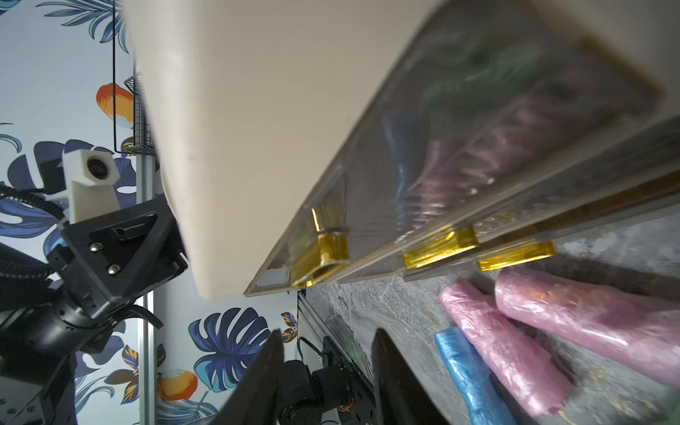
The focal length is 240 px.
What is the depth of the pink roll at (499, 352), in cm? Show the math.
Real size ≈ 3.9 cm
Edges: (486, 364), (522, 332)
Size in the image = √((522 − 486)² + (364 − 332)²) = 48 px
Depth = focal length × real size ÷ size in the image = 240 × 3.9 ÷ 48 = 19.5 cm
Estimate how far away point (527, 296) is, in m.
0.177
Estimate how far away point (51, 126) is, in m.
0.485
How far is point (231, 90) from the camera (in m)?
0.040
